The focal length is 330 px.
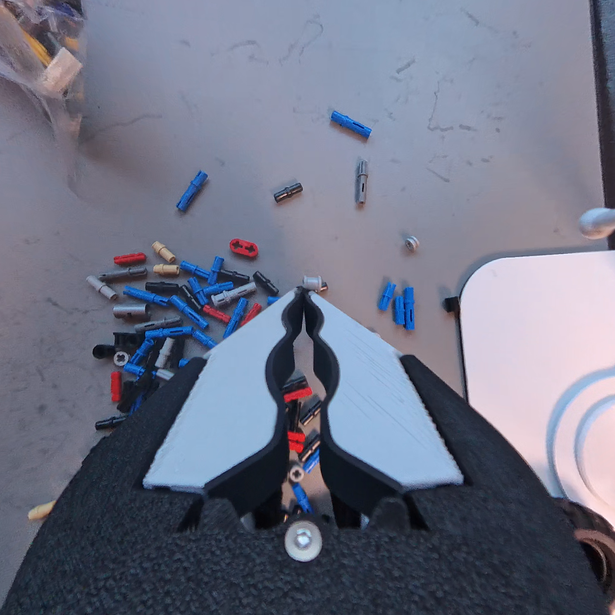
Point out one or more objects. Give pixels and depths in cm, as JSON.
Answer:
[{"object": "grey table", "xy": [296, 37], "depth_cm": 20.1}]

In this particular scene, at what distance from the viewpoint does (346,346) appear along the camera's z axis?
0.10 meters

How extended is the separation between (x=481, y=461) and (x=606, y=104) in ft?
0.83

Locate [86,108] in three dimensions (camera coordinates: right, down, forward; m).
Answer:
(-0.121, -0.108, 0.188)

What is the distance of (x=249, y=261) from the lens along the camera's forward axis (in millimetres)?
186

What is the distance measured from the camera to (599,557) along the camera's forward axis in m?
0.15

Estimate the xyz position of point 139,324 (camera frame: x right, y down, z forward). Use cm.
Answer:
(-8.8, 1.0, 17.4)

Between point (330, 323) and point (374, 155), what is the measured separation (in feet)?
0.42

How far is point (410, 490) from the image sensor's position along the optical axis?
61 mm

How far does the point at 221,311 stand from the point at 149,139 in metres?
0.10

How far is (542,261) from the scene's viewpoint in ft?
0.63

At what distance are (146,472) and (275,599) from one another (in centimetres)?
3.5

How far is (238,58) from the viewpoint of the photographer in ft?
0.65

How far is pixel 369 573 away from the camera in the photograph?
4.6cm

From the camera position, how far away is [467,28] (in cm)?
20.8

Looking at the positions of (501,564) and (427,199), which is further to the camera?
(427,199)

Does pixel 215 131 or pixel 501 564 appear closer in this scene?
pixel 501 564
